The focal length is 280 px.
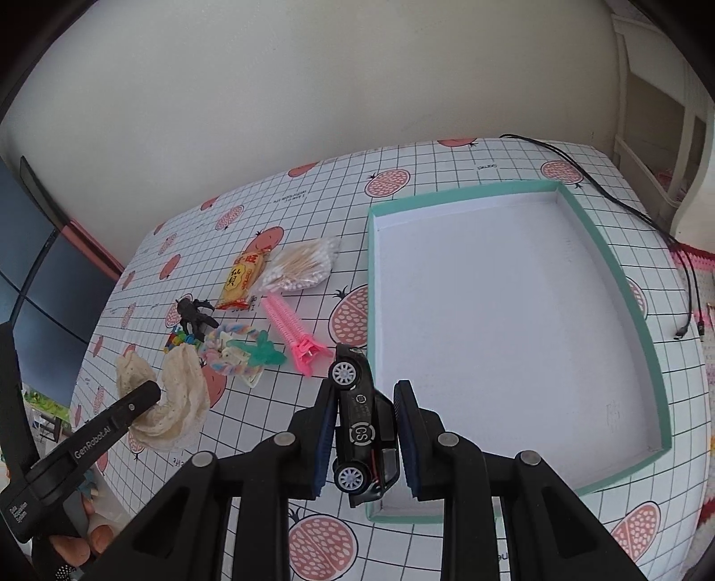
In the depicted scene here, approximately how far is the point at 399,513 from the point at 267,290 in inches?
9.24

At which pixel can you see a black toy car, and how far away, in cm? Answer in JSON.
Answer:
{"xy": [364, 429], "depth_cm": 9.7}

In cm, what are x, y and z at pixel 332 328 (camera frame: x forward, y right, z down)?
(25.8, -2.8, 1.3)

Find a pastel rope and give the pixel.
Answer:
(224,353)

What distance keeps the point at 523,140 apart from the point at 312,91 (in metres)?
0.39

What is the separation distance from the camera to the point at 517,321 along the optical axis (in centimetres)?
19.8

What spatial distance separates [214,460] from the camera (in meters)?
0.06

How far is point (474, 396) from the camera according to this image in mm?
183

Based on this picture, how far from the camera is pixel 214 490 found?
54 mm

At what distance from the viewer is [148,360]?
1.134 ft

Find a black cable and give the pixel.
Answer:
(621,203)

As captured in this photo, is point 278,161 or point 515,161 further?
point 278,161

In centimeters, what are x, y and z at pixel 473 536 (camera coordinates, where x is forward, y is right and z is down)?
(4.0, 2.3, 4.6)

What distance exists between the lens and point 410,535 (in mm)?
146

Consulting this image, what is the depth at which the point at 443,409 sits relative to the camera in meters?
0.19

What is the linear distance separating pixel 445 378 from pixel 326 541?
0.16m

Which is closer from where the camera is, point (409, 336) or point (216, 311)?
point (409, 336)

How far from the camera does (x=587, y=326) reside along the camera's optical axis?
171 mm

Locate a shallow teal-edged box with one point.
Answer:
[626, 286]

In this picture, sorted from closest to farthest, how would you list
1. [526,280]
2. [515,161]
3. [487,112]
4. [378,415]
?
1. [378,415]
2. [526,280]
3. [515,161]
4. [487,112]

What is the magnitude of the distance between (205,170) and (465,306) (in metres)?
0.73
